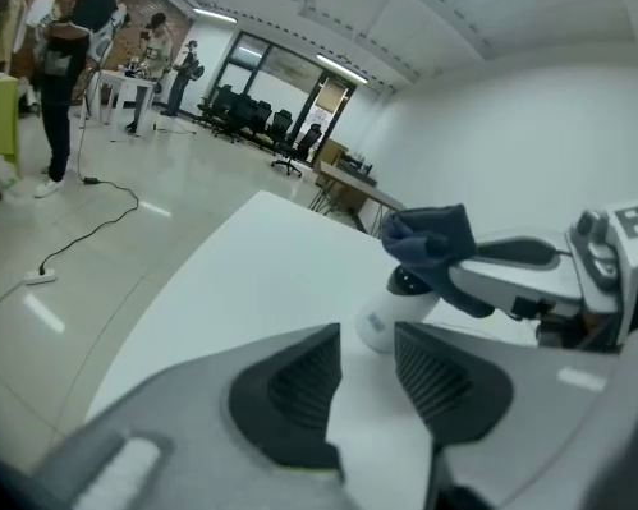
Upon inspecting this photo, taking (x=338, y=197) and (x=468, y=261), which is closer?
(x=468, y=261)

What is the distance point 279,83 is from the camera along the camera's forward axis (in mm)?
3347

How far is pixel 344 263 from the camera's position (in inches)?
14.40

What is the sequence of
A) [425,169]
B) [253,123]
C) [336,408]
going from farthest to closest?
[253,123] → [425,169] → [336,408]

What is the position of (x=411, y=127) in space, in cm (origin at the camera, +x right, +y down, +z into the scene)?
(125.4, -183.0, 217.5)

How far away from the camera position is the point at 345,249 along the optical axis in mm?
416

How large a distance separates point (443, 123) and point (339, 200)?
5.793ft

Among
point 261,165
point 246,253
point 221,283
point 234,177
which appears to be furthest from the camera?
point 261,165

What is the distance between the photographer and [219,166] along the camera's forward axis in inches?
95.29

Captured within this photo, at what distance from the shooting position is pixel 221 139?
3.406 metres

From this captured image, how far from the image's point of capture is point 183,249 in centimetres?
118.4

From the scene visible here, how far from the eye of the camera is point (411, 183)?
6.047ft

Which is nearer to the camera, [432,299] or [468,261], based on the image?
[468,261]

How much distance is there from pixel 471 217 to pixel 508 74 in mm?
1520

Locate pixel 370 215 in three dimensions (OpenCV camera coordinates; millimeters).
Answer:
(702, -549, 2568)

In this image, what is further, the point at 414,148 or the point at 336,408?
the point at 414,148

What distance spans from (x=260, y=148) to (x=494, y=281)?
16.109 feet

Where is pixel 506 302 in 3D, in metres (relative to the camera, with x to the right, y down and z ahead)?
(0.120, 0.036, 0.089)

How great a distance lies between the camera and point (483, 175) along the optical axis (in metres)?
0.990

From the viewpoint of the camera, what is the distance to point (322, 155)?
159.10 inches

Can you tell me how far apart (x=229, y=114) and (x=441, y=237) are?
5076mm

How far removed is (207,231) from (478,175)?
2090mm

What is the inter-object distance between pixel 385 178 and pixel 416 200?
3.023ft
